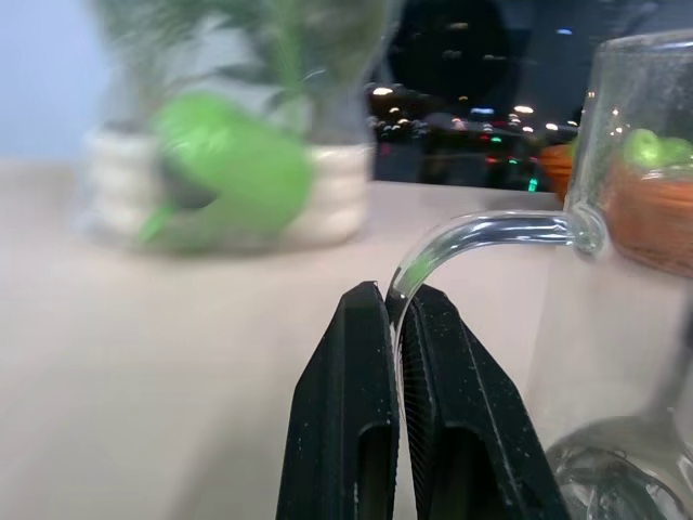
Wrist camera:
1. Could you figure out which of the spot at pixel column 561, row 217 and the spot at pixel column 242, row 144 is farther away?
The spot at pixel column 242, row 144 lies farther out.
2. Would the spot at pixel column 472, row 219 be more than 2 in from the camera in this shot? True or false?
True
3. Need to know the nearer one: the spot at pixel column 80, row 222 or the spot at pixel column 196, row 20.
The spot at pixel column 196, row 20 is in front.
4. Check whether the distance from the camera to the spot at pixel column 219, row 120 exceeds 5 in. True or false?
True
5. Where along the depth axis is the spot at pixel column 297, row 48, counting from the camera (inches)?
About 9.7 in.
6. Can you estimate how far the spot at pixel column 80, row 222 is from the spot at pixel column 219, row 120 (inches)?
About 6.7 in, straight-line.
